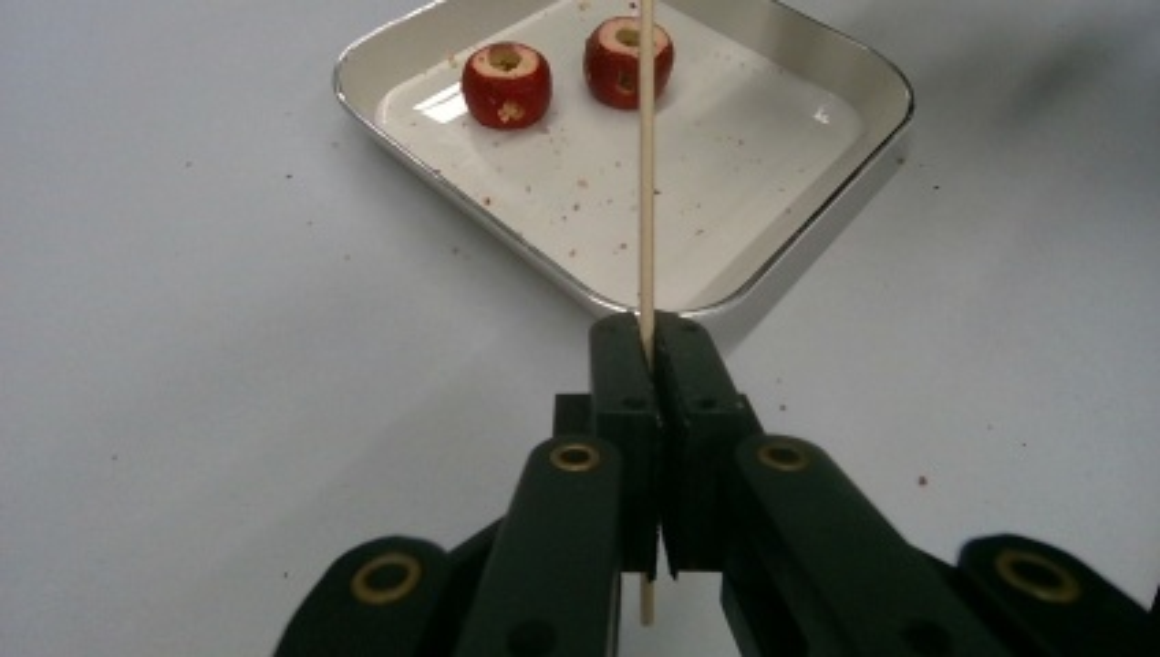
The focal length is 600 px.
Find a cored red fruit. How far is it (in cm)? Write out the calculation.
Position in the image: (504, 83)
Edge pixels: (463, 94), (552, 77)
Apparent span = sqrt((552 - 463)^2 + (94 - 77)^2) = 91 px
Physical span ≈ 2.9 cm
Distance from the camera = focal length * physical span / apparent span = 600 * 2.9 / 91 = 19.1 cm
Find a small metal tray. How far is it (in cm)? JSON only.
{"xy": [786, 102], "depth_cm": 21.5}
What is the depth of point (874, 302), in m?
0.172
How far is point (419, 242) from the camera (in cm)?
17.4
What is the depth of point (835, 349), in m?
0.163
